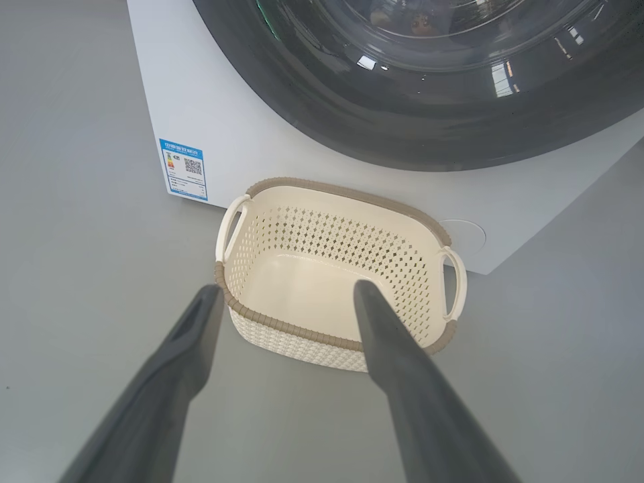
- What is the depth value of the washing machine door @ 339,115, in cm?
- Roughly 34.5 cm.
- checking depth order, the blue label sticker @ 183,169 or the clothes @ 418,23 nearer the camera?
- It's the clothes.
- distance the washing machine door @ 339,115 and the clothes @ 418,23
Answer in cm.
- Estimated: 11.1 cm.
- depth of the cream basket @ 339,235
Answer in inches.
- The camera is 20.2 in from the cream basket @ 339,235.
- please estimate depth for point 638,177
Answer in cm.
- 96.7 cm, roughly.
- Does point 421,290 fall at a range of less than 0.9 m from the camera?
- Yes
